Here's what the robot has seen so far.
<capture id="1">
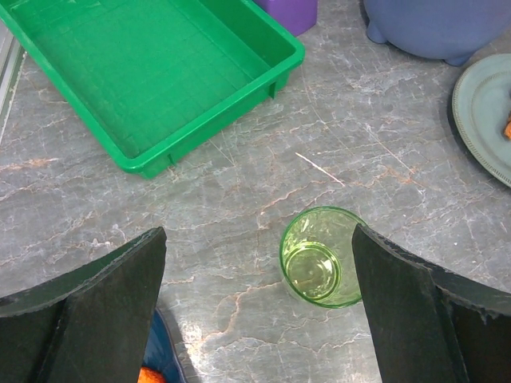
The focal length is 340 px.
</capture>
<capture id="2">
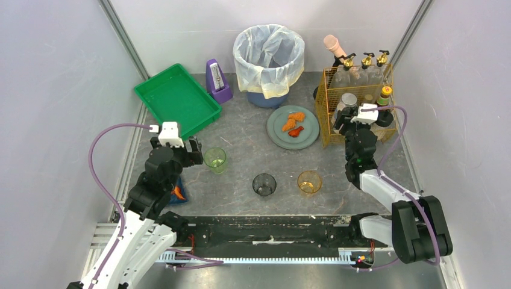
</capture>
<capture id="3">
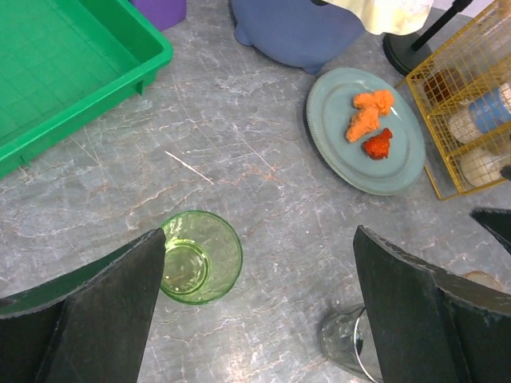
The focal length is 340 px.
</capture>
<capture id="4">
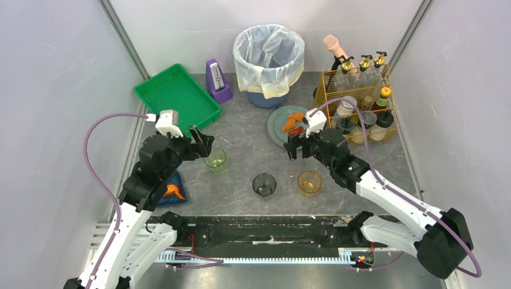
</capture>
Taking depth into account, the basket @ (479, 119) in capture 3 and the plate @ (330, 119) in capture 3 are 236 millimeters apart.
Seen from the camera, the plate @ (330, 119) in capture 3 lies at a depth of 521 millimeters.
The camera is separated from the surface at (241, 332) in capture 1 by 335 millimeters.
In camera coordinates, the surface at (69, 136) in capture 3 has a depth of 387 millimeters.
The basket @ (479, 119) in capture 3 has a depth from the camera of 526 millimeters.
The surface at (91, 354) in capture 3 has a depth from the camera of 85 millimeters.
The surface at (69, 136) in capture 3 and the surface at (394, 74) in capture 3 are 547 millimeters apart.
